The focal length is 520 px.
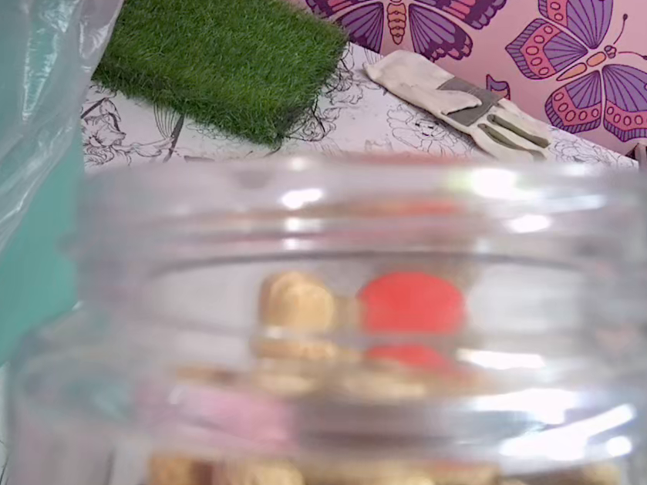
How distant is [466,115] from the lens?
0.651 m

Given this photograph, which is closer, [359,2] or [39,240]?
[39,240]

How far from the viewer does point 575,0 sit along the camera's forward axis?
62.7 cm

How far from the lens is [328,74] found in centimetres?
61.0

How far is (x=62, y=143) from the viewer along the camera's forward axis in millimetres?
251

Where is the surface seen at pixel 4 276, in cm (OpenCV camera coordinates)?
(-15.8, 1.6, 27.9)

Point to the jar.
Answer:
(379, 240)

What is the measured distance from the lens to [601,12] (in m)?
0.625

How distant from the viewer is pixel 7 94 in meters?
0.206

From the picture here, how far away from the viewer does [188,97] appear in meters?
0.529

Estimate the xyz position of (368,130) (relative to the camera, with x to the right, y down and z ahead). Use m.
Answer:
(0.053, -0.118, 0.587)

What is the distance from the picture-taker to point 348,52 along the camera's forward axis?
718mm

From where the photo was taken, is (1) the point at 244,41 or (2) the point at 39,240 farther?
(1) the point at 244,41

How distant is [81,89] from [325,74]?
393 mm

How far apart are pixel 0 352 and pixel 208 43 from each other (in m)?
0.390

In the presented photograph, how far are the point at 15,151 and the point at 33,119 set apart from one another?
0.014 m

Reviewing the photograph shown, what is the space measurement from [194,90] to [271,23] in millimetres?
160
